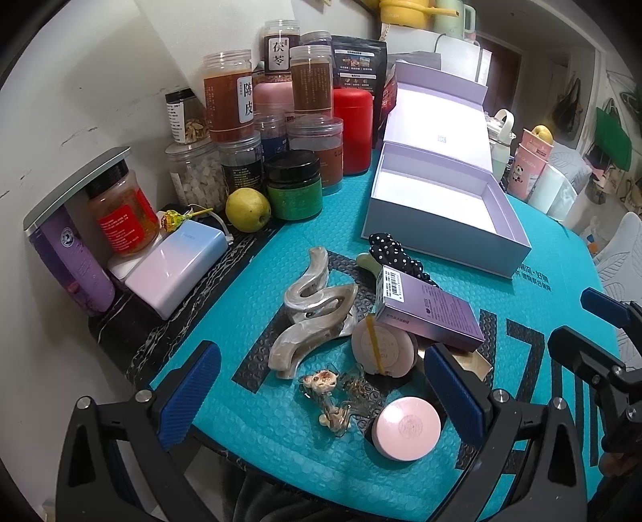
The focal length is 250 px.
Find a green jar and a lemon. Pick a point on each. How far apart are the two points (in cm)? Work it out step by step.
Green jar: pixel (295, 185), depth ≈ 28.0 cm
Lemon: pixel (247, 209), depth ≈ 27.3 cm
Offset across the image ≈ 6.3 cm
Depth offset = 28.0 − 27.3 = 0.7 cm
Distance = √(offset across the image² + depth offset²) = √(6.3² + 0.7²) = 6.3 cm
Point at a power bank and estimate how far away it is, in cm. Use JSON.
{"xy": [177, 265], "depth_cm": 22.6}
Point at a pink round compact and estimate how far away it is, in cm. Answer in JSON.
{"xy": [406, 428], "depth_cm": 14.0}
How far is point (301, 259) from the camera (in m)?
0.273
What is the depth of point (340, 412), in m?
0.142
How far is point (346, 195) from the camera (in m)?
0.367
